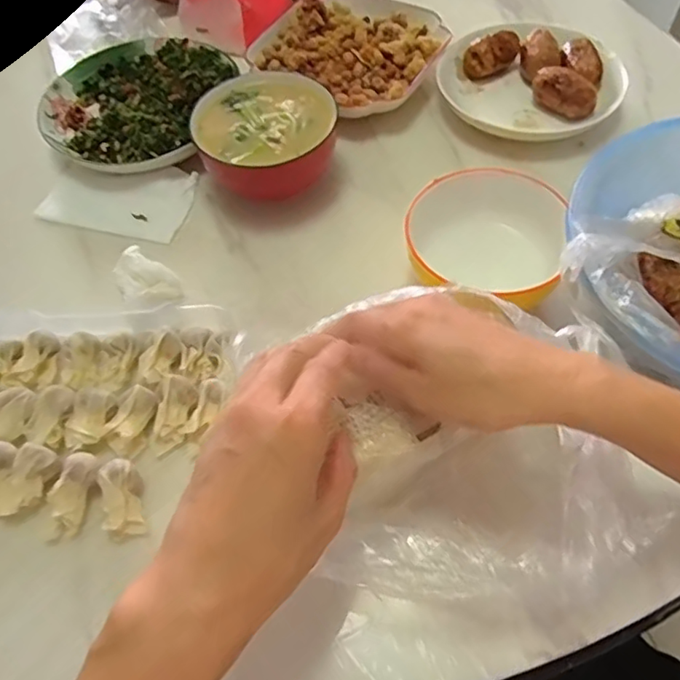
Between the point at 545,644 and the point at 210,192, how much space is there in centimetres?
44.6

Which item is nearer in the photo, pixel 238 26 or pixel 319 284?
pixel 319 284

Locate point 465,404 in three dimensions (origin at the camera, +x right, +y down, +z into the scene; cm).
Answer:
(6.2, 3.2, 28.2)

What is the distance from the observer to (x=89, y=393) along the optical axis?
402 millimetres

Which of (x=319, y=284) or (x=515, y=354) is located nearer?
(x=515, y=354)

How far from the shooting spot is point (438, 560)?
12.17 inches

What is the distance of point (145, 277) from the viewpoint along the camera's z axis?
0.457 meters

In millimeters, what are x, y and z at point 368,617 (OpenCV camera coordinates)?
(17, 164, 338)

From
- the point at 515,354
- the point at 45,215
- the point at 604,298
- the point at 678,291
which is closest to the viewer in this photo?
the point at 515,354

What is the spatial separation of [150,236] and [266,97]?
0.163 meters

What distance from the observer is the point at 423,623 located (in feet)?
1.096

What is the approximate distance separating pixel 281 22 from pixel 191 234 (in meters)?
0.276

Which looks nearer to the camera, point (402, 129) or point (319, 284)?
point (319, 284)

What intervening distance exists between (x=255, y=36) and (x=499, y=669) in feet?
2.088

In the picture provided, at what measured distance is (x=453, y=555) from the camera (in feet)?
1.041

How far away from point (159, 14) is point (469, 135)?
1.337ft

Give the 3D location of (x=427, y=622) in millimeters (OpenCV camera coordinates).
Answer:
(51, 165, 334)

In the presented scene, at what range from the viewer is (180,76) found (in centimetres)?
58.0

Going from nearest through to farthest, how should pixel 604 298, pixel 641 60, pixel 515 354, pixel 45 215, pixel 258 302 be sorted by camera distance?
1. pixel 515 354
2. pixel 604 298
3. pixel 258 302
4. pixel 45 215
5. pixel 641 60

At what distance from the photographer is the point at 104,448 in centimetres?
39.5

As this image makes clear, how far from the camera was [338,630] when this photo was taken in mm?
340

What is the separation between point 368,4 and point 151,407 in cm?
51.0

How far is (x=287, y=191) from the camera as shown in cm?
53.0
